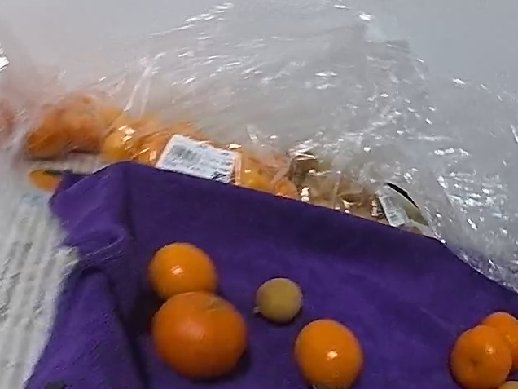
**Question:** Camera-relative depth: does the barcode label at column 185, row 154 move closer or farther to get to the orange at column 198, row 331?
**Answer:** Closer

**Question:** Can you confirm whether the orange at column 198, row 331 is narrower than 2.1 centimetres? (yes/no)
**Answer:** No

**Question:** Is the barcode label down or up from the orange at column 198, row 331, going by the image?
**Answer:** Up

